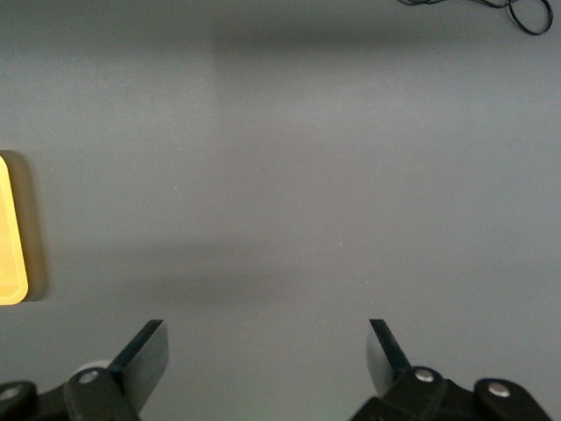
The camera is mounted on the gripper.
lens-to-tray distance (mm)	585
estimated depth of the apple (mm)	Not found
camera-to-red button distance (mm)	No red button in view
